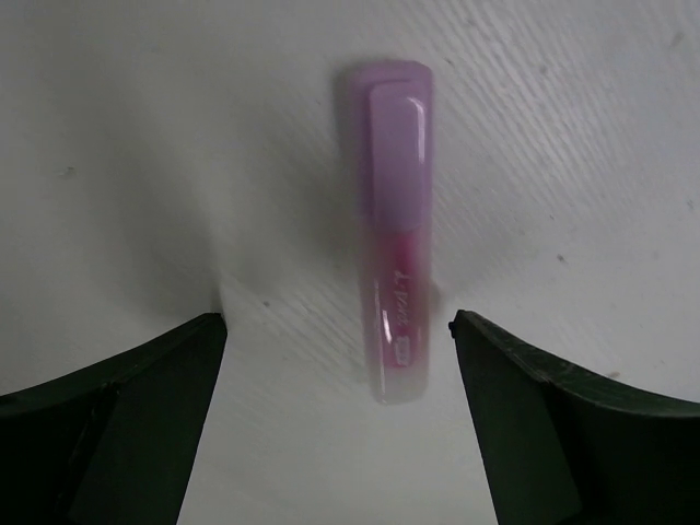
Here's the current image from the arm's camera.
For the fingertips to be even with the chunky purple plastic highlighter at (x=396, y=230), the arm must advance 1.3 centimeters.
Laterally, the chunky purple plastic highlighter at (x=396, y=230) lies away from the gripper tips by 2.0 centimeters to the right.
